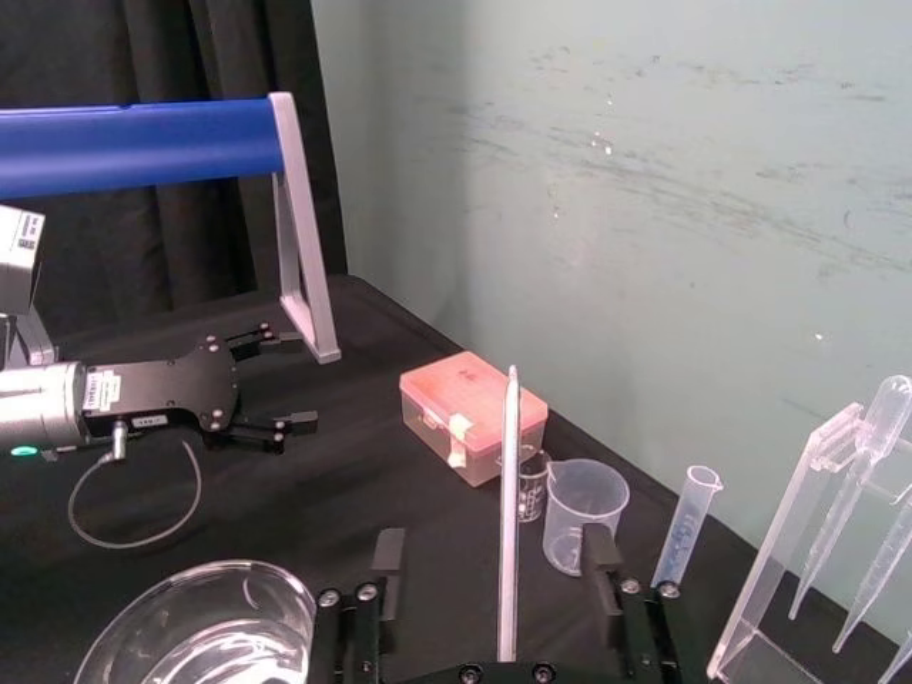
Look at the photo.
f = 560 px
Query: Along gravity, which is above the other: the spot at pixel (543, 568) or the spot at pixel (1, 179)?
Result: It's the spot at pixel (1, 179).
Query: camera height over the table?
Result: The camera is at 34.3 cm.
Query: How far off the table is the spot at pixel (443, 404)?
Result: It's 5.3 cm up.
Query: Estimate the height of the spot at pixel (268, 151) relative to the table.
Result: Its height is 22.8 cm.
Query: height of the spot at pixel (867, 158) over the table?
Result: Its height is 24.3 cm.
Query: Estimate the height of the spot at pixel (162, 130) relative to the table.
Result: It's 25.4 cm up.
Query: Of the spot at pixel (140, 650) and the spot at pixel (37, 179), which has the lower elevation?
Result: It's the spot at pixel (140, 650).
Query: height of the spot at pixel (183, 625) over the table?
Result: Its height is 9.4 cm.
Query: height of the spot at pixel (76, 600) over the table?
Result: It's 0.0 cm up.
